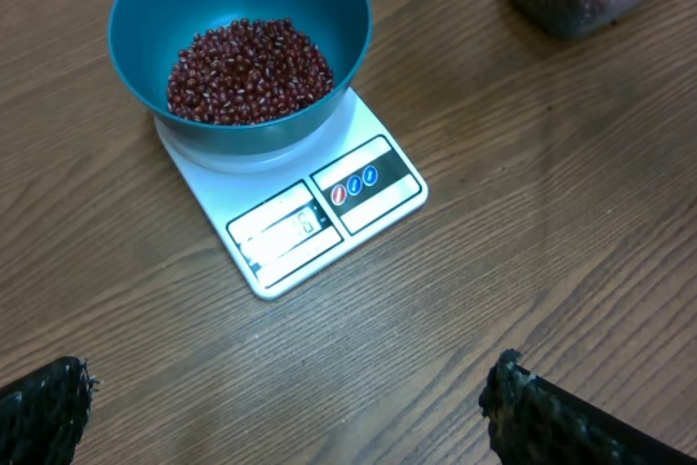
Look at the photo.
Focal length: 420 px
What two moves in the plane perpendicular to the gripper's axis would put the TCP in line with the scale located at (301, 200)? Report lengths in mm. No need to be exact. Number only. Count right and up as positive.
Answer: [6, -42]
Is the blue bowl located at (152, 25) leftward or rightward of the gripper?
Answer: left
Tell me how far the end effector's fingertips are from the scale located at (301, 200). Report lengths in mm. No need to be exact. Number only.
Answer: 221
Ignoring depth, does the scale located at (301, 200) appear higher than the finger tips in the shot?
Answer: yes
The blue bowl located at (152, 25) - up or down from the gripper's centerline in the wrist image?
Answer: up
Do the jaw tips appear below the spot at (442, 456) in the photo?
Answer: no
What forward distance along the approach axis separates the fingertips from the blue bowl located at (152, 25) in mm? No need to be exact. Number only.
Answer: 260
